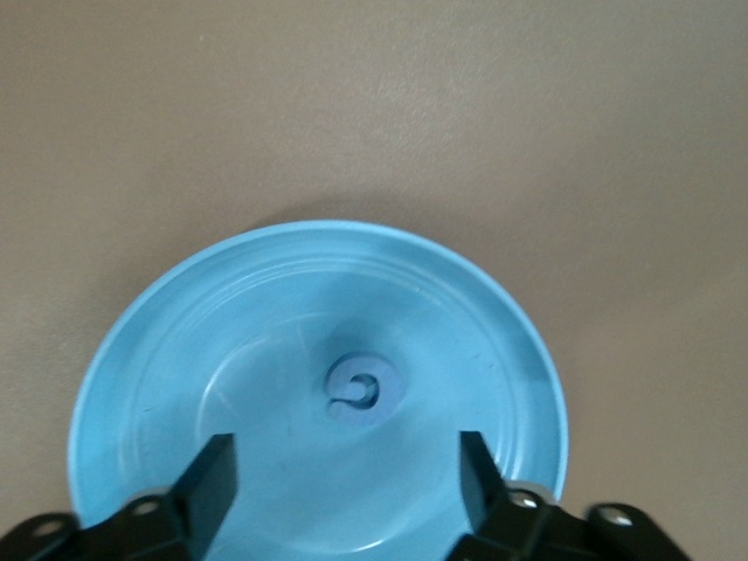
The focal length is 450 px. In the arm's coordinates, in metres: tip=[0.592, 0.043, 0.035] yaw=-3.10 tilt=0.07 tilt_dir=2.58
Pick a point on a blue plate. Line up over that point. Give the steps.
Blue plate: at (229, 345)
Going straight down, the gripper lands at: (346, 409)
Gap right in the image ≈ -0.049 m
Gap up in the image ≈ 0.029 m
Image right, in the arm's axes = (cos(yaw), sin(yaw)) = (cos(-3.10), sin(-3.10)) = (-0.999, -0.042)
Image up, in the arm's axes = (-sin(yaw), cos(yaw)) = (0.042, -0.999)
Move = gap right × image right + gap up × image up = -0.049 × (-0.999, -0.042) + 0.029 × (0.042, -0.999) = (0.050, -0.027) m
Goal = tip + move = (0.592, 0.043) + (0.050, -0.027) = (0.642, 0.016) m
Length of the move = √(0.050² + (-0.027)²) = 0.057 m
Already lined up (within 0.02 m)? 0.057 ≥ 0.02, so no
